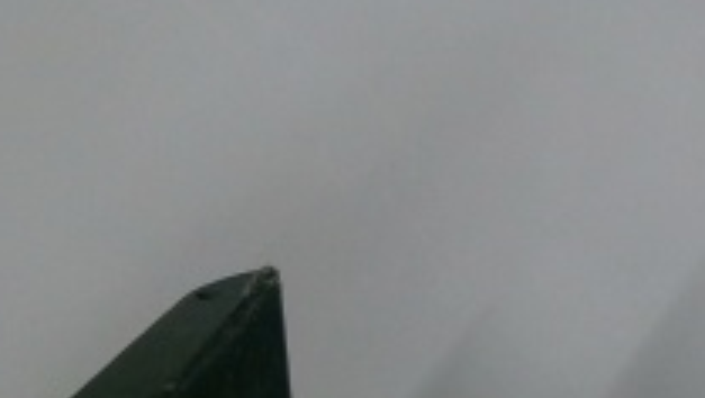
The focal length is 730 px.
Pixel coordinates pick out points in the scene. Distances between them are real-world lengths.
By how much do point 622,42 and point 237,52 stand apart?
91 millimetres

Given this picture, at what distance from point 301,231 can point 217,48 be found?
0.059m

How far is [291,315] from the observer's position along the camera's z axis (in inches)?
5.78

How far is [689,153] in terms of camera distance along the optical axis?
13.9 cm

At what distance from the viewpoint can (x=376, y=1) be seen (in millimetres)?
184

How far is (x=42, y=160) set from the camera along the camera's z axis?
0.188 meters

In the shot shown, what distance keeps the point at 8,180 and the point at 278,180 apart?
2.63 inches

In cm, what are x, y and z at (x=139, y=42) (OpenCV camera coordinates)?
(-5.2, -3.9, 20.0)

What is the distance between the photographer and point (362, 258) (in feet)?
0.487

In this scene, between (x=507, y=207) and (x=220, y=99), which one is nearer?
(x=507, y=207)

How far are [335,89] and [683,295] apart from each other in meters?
0.090

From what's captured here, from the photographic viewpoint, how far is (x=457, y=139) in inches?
6.16

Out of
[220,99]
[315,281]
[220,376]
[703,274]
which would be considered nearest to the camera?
[220,376]

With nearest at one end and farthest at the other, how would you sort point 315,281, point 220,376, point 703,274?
point 220,376 → point 703,274 → point 315,281

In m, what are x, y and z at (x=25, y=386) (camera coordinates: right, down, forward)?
(-0.064, 0.038, 0.157)

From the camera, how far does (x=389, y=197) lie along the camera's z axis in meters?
0.154

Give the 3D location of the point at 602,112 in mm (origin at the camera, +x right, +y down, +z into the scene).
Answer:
(52, -18, 149)

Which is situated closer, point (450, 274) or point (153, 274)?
point (450, 274)

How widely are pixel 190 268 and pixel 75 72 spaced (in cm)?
7.0

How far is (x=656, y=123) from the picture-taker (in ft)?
0.474

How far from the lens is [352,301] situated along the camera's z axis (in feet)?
0.473

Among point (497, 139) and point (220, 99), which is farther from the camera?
point (220, 99)

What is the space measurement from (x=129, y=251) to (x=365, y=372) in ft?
0.201
